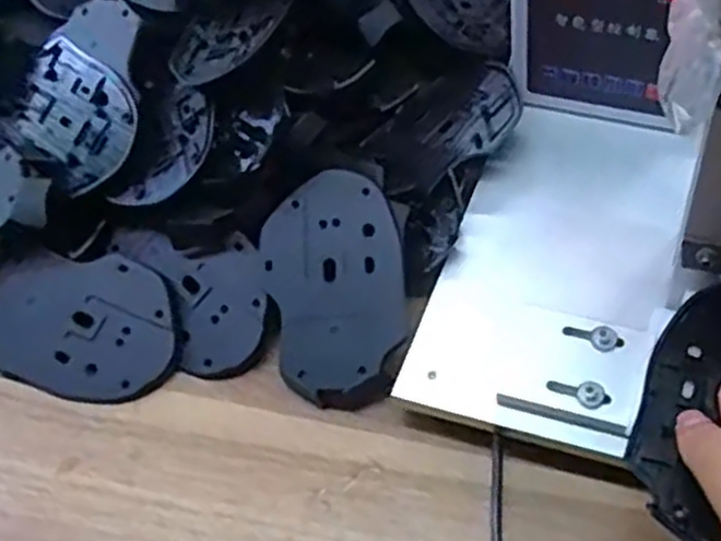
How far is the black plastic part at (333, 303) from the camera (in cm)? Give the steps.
Opposite edges: (321, 171), (358, 407)
Actual span ~ 12.1 cm
Span in pixels = sqrt((358 - 321)**2 + (407 - 171)**2) = 239 px
Focal length ~ 810 px
Distance from the camera = focal length * actual span / span in pixels = 810 * 12.1 / 239 = 41.0 cm
